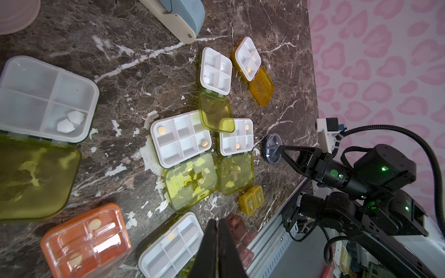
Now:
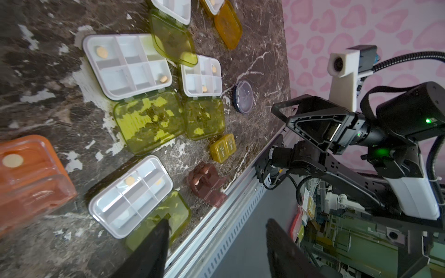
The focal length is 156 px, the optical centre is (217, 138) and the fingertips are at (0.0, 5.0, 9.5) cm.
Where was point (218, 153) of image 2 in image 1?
[246, 206]
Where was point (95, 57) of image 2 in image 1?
[156, 135]
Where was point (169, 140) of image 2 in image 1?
[205, 196]
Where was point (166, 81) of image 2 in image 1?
[207, 146]
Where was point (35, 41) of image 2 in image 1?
[119, 130]
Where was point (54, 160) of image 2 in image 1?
[121, 224]
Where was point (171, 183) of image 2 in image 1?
[202, 235]
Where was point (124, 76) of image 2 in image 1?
[175, 147]
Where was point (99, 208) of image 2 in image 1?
[145, 261]
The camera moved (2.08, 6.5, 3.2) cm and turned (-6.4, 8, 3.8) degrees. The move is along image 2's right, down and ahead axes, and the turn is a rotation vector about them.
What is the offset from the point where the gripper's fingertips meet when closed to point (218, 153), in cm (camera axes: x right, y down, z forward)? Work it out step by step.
Same point in image 1: (246, 206)
Lens distortion: small, but non-square pixels can throw off triangulation
Depth ≈ 31.0 cm
Right of the camera ≈ 0.2 cm
Down from the camera ≈ 2.8 cm
Offset = (right, down, depth) - fingertips = (0.2, 2.8, 31.0) - (0.0, 5.0, 9.5) = (0.2, -2.2, 21.5) cm
Is that point where the fingertips would close? no
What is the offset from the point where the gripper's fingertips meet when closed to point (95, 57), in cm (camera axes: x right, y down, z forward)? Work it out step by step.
Same point in image 1: (156, 135)
Lens distortion: small
Corrected for the turn = (156, 135) rotated by (6.4, -8, -3.8) degrees = (128, 122)
Shift in y = 122 - 57 = 65 px
Pixels from centre = 122 - 138 = -16 px
Depth = (focal length * move down - pixels from centre * move ahead) / shift = (156 * 6.5 - (-16) * 3.2) / 65 = (1014 - (-51.2)) / 65 = 1065.2 / 65 = 16.4 cm
Right of the camera ≈ -12.9 cm
Down from the camera ≈ -8.0 cm
Offset = (right, down, depth) - fingertips = (-12.9, -8.0, 16.4) - (0.0, 5.0, 9.5) = (-12.9, -13.0, 6.9) cm
Is that point where the fingertips would close? no
